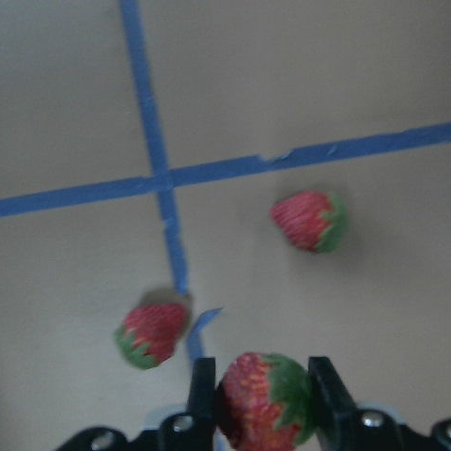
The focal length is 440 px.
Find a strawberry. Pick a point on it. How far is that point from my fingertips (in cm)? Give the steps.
Where the fingertips would meet: at (262, 384), depth ≈ 16.0 cm
Strawberry: at (313, 216), depth ≈ 21.4 cm
Ahead = object depth - fingertip depth = 21.4 - 16.0 = 5.4 cm
Right of the fingertips ≈ 2.9 cm
Down from the fingertips ≈ -6.3 cm
Distance = sqrt(ahead^2 + right^2 + down^2) = sqrt(5.4^2 + 2.9^2 + (-6.3)^2) = 8.8 cm
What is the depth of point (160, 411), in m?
0.237
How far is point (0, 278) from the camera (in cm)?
24.2
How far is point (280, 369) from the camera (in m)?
0.141
